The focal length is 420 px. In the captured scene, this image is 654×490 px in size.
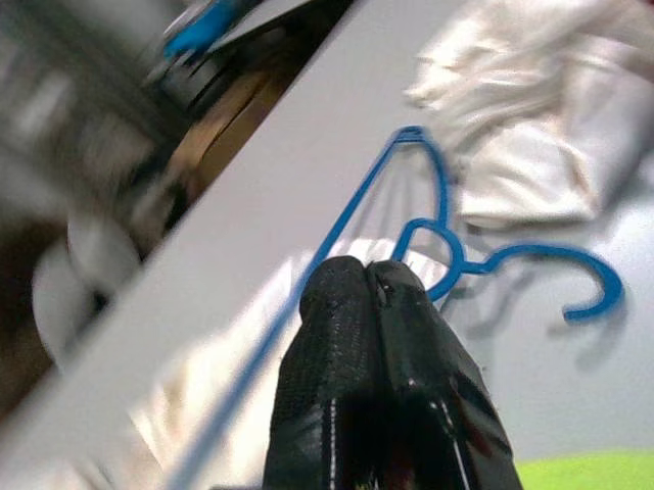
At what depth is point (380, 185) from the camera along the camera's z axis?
0.346 m

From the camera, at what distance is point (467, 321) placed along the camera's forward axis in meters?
0.222

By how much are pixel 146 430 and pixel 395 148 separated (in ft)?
1.019

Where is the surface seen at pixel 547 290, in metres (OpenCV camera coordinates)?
(0.109, 0.023, 0.206)

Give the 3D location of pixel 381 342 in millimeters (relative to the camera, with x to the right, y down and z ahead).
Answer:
(8, 16, 66)

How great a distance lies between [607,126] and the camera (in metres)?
0.211

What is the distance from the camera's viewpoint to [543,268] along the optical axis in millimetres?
215

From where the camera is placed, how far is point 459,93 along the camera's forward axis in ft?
0.843

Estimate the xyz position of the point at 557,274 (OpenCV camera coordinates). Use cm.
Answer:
(11.6, 1.5, 20.8)

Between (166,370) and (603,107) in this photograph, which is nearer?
(603,107)

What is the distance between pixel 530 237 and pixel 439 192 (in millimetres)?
80

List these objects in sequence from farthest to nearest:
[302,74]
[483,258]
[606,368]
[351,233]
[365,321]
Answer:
[302,74], [351,233], [483,258], [606,368], [365,321]

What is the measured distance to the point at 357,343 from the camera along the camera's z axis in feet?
0.209

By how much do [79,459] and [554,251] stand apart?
1.352 feet

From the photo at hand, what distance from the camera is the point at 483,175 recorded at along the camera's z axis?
9.54 inches

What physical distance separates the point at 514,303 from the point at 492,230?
5.3cm

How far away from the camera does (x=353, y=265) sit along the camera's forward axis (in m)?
0.087

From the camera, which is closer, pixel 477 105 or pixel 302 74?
pixel 477 105

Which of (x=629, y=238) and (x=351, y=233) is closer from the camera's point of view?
(x=629, y=238)

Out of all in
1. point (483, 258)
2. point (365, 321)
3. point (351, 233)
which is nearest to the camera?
point (365, 321)

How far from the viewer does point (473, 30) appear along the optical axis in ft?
1.167

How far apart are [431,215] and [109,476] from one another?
315 mm

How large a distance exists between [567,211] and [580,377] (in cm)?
8.3
